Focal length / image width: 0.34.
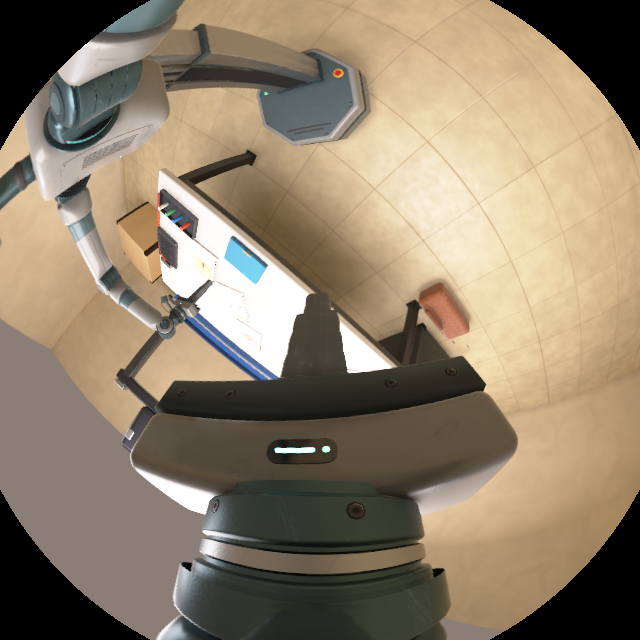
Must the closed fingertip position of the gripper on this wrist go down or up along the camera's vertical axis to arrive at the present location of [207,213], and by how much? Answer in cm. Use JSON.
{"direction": "up", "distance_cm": 47.8}

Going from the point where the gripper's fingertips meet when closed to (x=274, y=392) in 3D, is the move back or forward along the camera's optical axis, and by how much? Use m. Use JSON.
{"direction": "back", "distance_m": 0.134}

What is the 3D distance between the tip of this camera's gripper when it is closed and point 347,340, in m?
0.89

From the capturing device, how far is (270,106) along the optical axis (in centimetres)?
72.8

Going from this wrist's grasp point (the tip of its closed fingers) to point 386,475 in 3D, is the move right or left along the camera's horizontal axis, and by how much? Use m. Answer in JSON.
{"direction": "right", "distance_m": 0.017}

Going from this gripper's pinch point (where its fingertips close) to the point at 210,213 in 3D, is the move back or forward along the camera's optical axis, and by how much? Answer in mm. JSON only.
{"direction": "forward", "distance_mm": 620}

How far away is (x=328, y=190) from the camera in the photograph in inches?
49.69

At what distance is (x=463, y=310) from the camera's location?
1.44m

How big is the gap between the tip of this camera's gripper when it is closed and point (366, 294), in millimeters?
1638

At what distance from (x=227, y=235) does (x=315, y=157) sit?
0.78 m

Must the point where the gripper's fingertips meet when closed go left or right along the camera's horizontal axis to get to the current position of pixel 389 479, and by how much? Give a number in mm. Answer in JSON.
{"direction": "right", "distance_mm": 17}

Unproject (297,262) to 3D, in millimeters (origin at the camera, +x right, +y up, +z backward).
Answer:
(-196, 502, -1855)

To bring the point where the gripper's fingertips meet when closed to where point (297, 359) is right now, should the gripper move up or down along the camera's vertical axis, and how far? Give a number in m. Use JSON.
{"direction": "down", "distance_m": 0.035}

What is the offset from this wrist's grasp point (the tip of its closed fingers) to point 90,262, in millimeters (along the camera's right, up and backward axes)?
(-774, 180, -215)

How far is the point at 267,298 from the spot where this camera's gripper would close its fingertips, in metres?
0.95

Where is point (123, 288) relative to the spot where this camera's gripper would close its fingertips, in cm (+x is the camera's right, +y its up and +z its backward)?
(-73.2, 10.3, -36.7)

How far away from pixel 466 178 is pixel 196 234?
1.50 m

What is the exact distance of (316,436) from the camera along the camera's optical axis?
0.05 metres

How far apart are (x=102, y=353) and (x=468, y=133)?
5610 millimetres

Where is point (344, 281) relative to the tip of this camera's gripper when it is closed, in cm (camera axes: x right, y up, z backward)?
(20.5, 30.6, -158.1)
